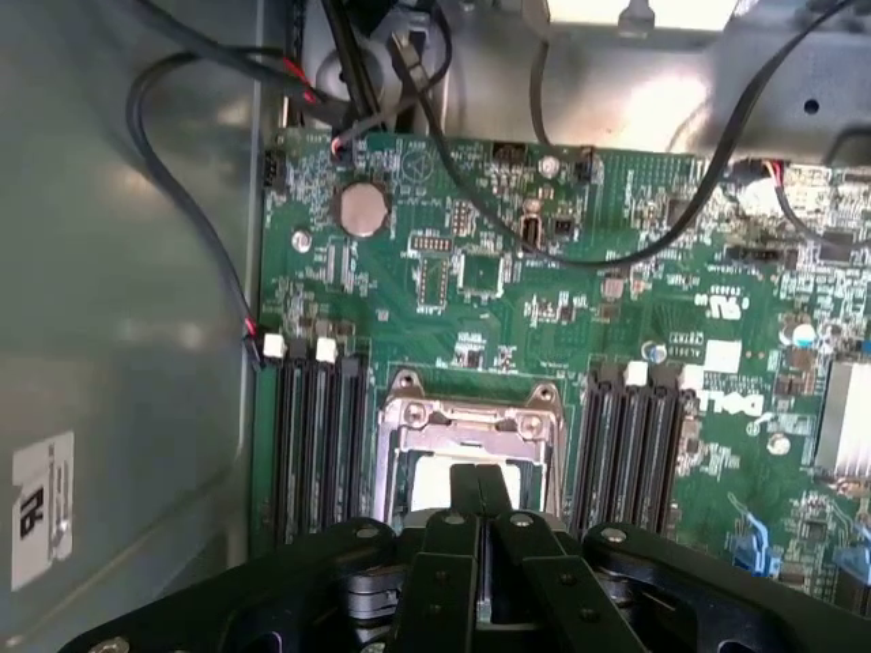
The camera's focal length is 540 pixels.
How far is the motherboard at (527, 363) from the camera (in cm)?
20.1
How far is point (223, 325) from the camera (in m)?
0.197
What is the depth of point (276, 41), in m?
0.212
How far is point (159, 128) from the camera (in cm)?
14.6
